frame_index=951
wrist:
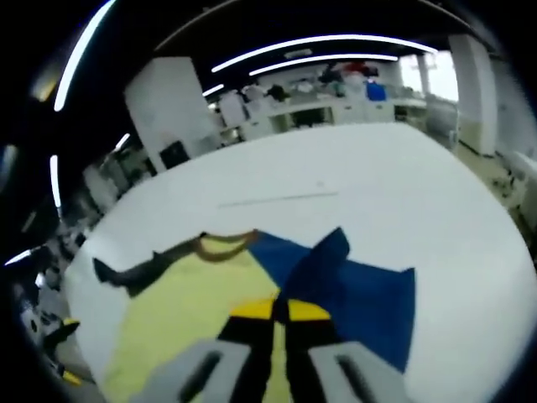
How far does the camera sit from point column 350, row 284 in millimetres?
It's 179 millimeters away.
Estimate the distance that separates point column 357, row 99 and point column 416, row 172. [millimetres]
~2013 millimeters
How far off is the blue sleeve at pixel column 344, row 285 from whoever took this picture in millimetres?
It's roughly 177 millimeters from the lens.
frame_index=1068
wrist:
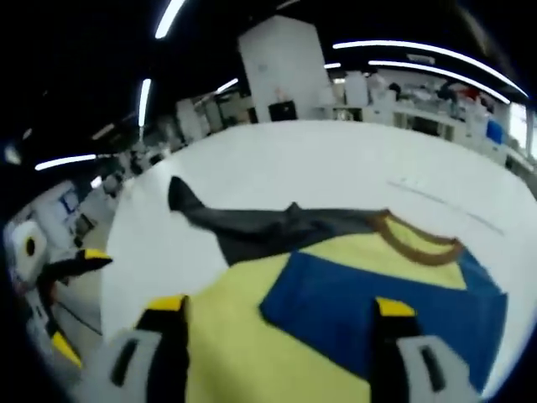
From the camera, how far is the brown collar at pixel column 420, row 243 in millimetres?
The camera is 167 millimeters from the brown collar at pixel column 420, row 243.
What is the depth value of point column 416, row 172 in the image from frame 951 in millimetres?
About 318 millimeters from the camera.
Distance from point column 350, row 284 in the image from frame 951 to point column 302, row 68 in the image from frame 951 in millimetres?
I'd say 6884 millimeters.
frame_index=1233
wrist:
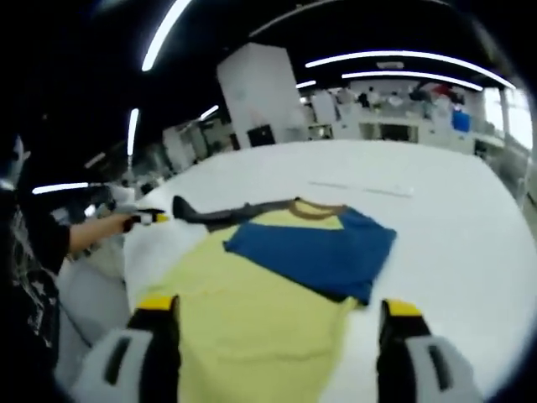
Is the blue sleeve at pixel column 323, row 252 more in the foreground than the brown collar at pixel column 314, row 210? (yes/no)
Yes.
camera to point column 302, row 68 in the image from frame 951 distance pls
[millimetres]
Point column 302, row 68 in the image from frame 951 sits about 4499 millimeters away.
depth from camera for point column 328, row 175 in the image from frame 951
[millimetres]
The depth is 401 millimeters.
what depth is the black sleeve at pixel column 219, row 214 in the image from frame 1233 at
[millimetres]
I'd estimate 470 millimeters.
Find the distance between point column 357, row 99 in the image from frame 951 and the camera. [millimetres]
Point column 357, row 99 in the image from frame 951 sits about 1657 millimeters away.
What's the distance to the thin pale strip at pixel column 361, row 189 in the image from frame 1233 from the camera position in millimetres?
I'd say 415 millimeters.
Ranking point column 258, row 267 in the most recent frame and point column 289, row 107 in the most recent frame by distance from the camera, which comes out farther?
Point column 289, row 107 in the most recent frame, by depth.
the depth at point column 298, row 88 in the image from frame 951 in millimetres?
Estimated at 4414 millimeters.
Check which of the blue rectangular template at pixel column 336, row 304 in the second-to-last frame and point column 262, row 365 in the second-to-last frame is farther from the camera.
Looks like the blue rectangular template at pixel column 336, row 304 in the second-to-last frame.
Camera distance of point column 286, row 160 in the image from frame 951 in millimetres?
The camera is 540 millimeters from point column 286, row 160 in the image from frame 951.
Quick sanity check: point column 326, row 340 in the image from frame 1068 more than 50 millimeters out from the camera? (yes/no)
Yes.
